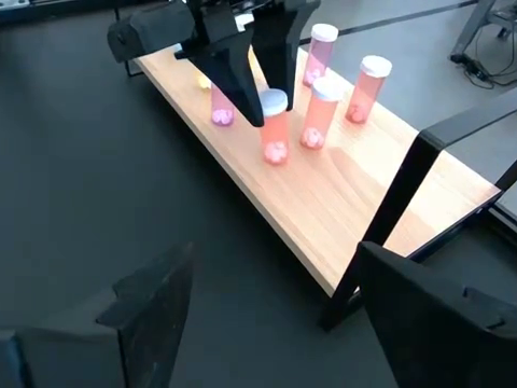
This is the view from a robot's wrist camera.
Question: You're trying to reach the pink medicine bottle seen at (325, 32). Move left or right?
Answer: My answer: right.

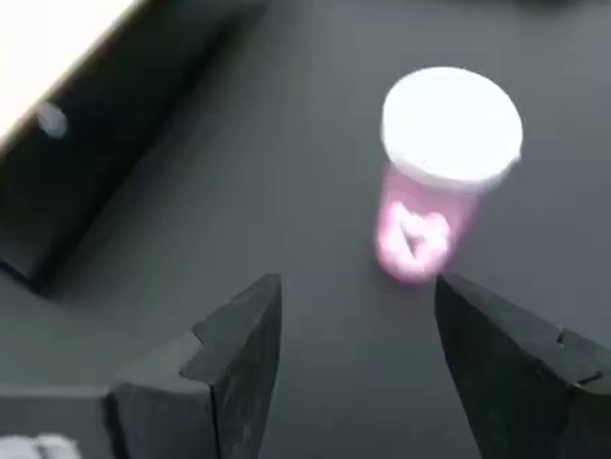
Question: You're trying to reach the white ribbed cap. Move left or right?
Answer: My answer: right.

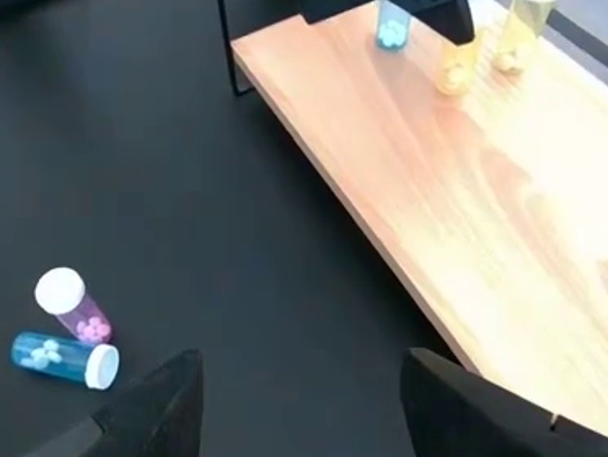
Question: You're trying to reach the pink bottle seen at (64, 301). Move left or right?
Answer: My answer: left.

